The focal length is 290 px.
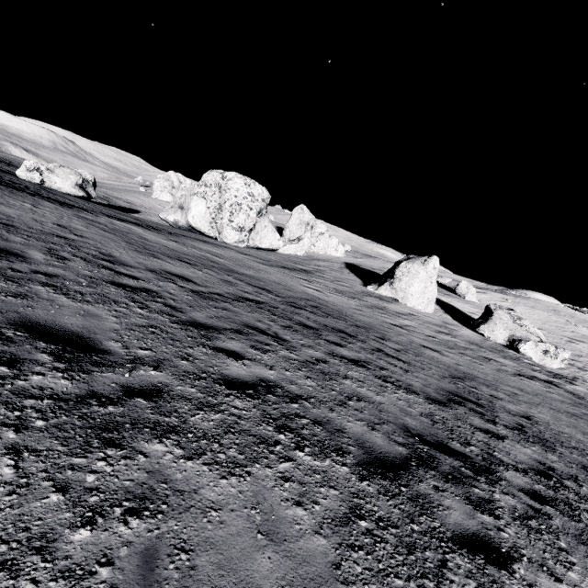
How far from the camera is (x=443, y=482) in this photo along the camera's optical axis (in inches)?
152

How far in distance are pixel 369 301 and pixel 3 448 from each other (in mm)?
20959

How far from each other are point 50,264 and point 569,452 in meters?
12.8

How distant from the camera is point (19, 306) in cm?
417

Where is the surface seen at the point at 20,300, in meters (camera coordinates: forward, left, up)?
(4.32, 4.02, -0.10)

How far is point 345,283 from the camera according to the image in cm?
2662

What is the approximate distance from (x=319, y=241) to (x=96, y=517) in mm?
47015

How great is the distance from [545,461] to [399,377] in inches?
126

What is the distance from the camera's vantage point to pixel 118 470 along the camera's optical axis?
91.4 inches

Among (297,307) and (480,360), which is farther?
(480,360)

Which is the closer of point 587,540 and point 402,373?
point 587,540

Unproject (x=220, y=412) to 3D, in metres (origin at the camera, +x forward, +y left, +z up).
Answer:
(3.52, 0.89, -1.42)

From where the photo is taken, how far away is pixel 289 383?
502 centimetres

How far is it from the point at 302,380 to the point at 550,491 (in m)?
4.42

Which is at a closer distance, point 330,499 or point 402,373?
point 330,499

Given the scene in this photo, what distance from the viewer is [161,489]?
2.30 m

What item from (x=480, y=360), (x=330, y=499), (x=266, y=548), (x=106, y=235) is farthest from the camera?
(x=480, y=360)

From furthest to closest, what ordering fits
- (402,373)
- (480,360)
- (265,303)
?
(480,360)
(265,303)
(402,373)

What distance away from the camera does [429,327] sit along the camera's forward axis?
768 inches

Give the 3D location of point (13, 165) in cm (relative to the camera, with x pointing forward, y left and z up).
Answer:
(4053, 3869, 1767)

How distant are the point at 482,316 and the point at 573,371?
22.3 feet

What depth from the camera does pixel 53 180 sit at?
27.1 m

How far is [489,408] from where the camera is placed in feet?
27.0
